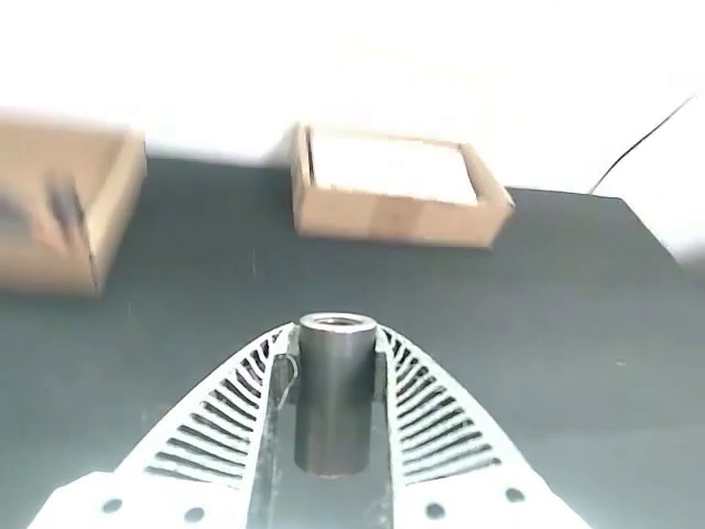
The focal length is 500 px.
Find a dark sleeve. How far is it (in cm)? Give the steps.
Pixel: (333, 407)
Opposite edges: (298, 393), (374, 395)
Size in pixels = √((374 - 298)² + (395 - 393)²) = 76 px
Physical size ≈ 1.9 cm
Distance = focal length × physical size / size in pixels = 500 × 1.9 / 76 = 12.5 cm
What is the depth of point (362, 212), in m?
0.416
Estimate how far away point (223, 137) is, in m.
0.470
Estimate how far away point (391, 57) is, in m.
0.445
